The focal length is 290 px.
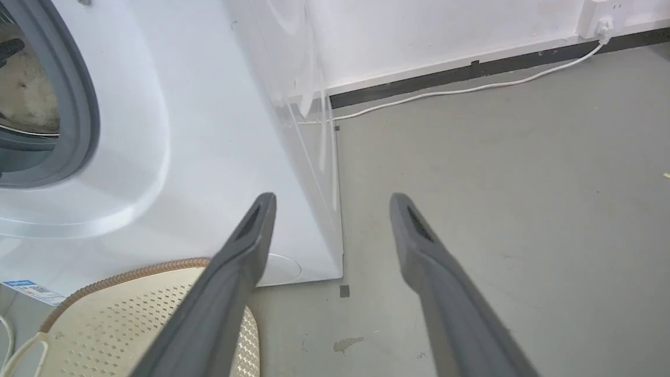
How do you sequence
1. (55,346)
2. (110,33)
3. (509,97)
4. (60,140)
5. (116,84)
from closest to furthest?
(110,33)
(116,84)
(60,140)
(55,346)
(509,97)

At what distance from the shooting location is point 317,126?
1.479 ft

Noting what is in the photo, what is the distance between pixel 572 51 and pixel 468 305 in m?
0.941

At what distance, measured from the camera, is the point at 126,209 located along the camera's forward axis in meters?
0.337

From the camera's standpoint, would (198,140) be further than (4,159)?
No

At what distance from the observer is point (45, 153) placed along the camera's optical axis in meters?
0.333

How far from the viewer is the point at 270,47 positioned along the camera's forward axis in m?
0.255

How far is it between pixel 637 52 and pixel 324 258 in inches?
37.65

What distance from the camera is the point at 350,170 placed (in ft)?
2.183

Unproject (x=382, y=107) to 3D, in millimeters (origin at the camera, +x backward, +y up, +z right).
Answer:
(-788, 224, 127)

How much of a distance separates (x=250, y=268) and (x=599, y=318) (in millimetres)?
511

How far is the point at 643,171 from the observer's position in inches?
19.96

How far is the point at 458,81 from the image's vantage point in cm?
77.0

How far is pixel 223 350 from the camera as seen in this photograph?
0.061 metres

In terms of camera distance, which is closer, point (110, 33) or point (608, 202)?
point (110, 33)

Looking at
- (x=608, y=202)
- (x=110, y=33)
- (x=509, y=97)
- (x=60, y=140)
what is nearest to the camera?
(x=110, y=33)

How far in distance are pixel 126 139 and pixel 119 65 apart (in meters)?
0.080

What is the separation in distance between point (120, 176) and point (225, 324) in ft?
1.070

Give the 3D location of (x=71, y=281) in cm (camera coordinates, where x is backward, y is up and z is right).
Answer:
(-45.2, -15.7, -44.3)

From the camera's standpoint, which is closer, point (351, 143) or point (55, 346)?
point (55, 346)

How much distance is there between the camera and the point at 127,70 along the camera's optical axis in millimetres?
218

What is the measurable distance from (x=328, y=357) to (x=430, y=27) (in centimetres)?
72.1

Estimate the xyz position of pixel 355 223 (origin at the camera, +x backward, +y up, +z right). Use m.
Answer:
(-0.569, -0.067, 0.038)
